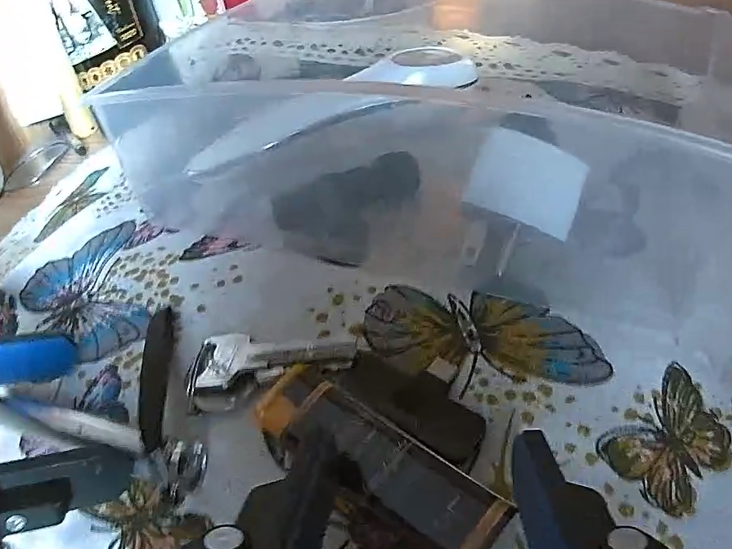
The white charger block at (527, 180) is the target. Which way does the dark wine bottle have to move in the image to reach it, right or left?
right
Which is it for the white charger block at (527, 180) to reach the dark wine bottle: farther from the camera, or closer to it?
farther
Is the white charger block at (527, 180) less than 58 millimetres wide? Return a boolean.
true
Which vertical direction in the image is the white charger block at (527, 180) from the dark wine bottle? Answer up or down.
down
